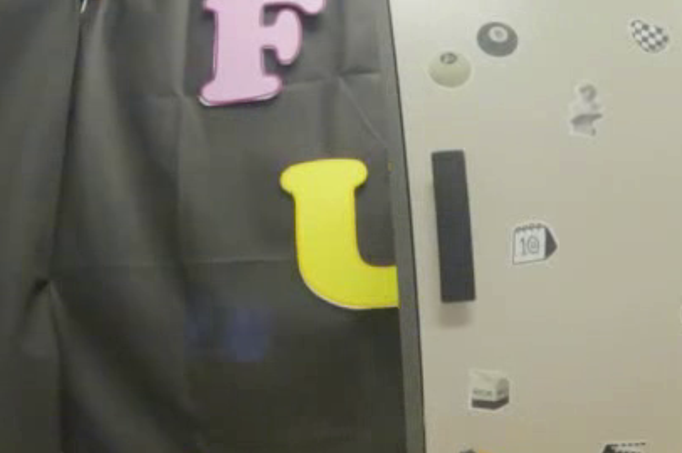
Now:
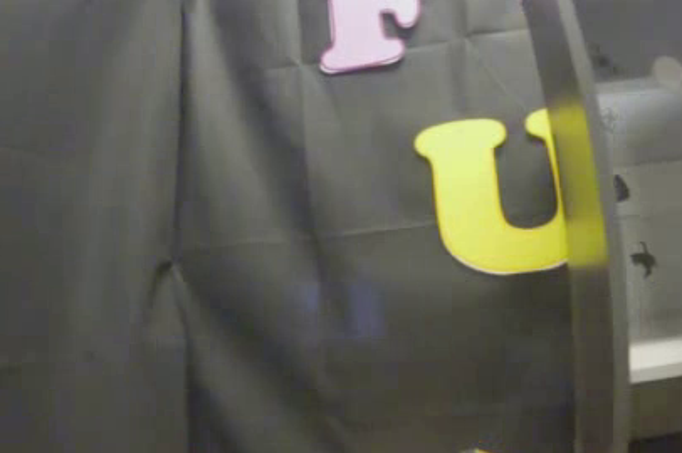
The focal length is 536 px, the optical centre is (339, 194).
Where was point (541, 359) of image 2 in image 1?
[390, 389]
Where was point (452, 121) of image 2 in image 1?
[318, 159]
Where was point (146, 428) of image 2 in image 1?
[22, 435]
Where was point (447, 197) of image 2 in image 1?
[307, 232]
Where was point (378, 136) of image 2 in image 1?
[247, 169]
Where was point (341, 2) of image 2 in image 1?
[227, 35]
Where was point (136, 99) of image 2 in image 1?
[26, 120]
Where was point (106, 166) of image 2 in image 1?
out of view
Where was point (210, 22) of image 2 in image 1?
[104, 47]
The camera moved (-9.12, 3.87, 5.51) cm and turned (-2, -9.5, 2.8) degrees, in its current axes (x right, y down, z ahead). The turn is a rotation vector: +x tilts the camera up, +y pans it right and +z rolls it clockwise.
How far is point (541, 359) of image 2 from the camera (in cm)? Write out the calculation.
Same point in image 1: (390, 389)
Lens distortion: too large to triangulate
Depth by eye ≈ 87.4 cm
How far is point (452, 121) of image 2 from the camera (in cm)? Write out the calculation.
Same point in image 1: (318, 159)
Lens distortion: too large to triangulate
Depth by eye ≈ 103.1 cm
